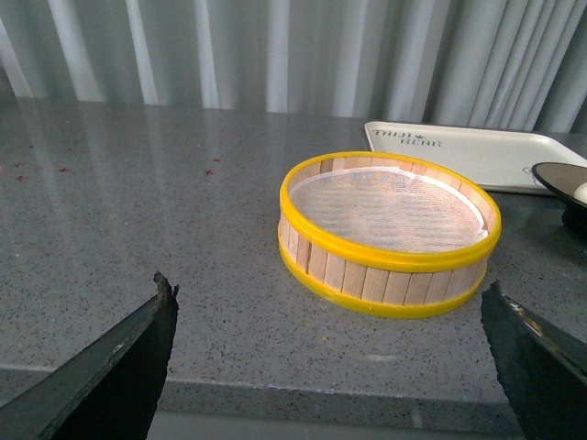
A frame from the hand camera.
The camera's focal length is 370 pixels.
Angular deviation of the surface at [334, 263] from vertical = 1 deg
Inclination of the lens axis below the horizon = 32 deg
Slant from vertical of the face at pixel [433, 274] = 5 deg
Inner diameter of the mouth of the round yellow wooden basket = 21.3 centimetres
